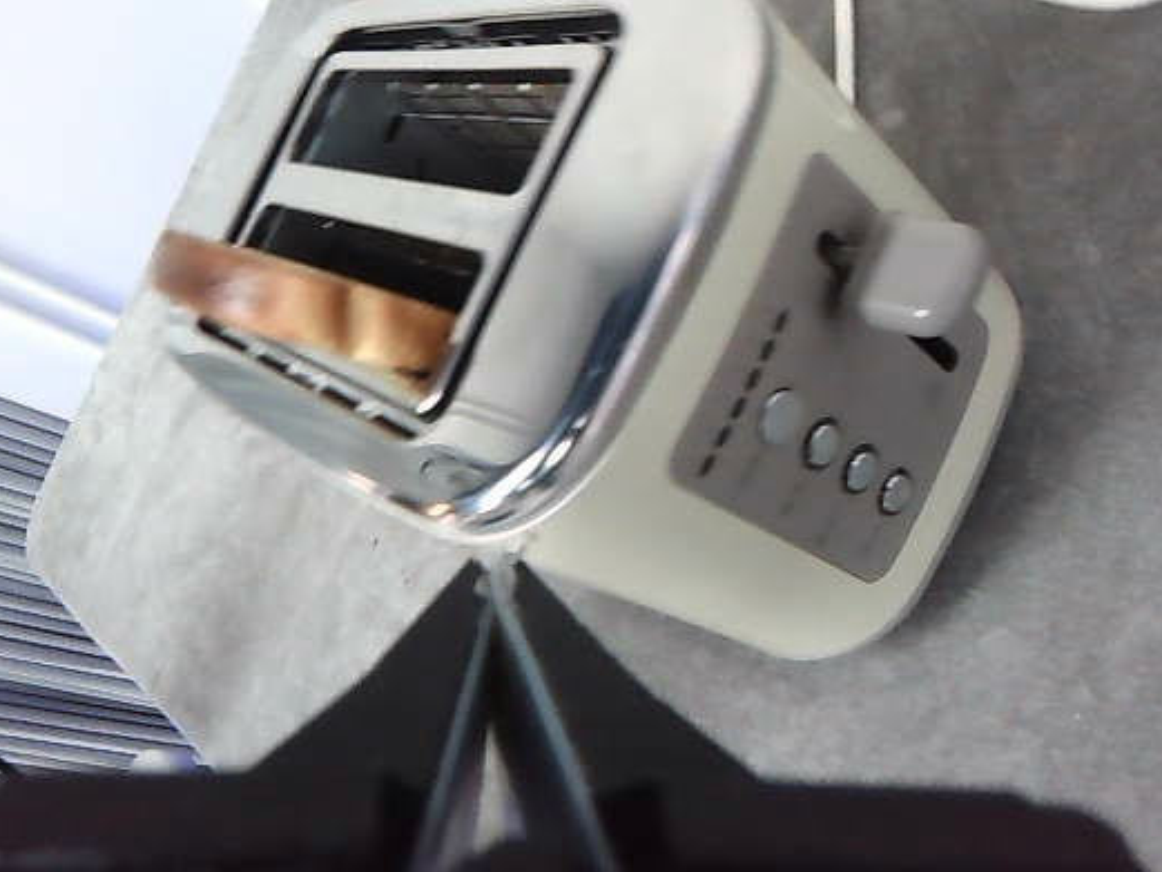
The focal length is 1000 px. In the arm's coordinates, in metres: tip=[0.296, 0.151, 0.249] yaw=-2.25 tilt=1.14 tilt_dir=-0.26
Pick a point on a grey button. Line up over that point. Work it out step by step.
Grey button: at (859, 473)
Spot straight below the gripper: (1065, 849)
Gap right in the picture ≈ -0.003 m
Gap up in the picture ≈ 0.081 m
Picture right, in the arm's axes = (cos(yaw), sin(yaw)) = (cos(-2.25), sin(-2.25)) = (-0.628, -0.778)
Picture up, in the arm's axes = (-sin(yaw), cos(yaw)) = (0.778, -0.628)
Move = gap right * picture right + gap up * picture up = -0.003 * (-0.628, -0.778) + 0.081 * (0.778, -0.628) = (0.065, -0.049) m
New position = tip + move = (0.296, 0.151) + (0.065, -0.049) = (0.361, 0.102) m
Length of the move = sqrt(0.065^2 + (-0.049)^2) = 0.081 m
Lined up already (within 0.02 m)? 0.081 >= 0.02, so no
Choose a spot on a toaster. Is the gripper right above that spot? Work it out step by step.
Toaster: at (710, 384)
Spot straight below the gripper: (1065, 849)
Gap right in the picture ≈ -0.008 m
Gap up in the picture ≈ 0.076 m
Picture right, in the arm's axes = (cos(yaw), sin(yaw)) = (cos(-2.25), sin(-2.25)) = (-0.628, -0.778)
Picture up, in the arm's axes = (-sin(yaw), cos(yaw)) = (0.778, -0.628)
Move = gap right * picture right + gap up * picture up = -0.008 * (-0.628, -0.778) + 0.076 * (0.778, -0.628) = (0.064, -0.042) m
New position = tip + move = (0.296, 0.151) + (0.064, -0.042) = (0.360, 0.109) m
Length of the move = sqrt(0.064^2 + (-0.042)^2) = 0.077 m
Lined up (within 0.02 m)? 0.077 >= 0.02, so no
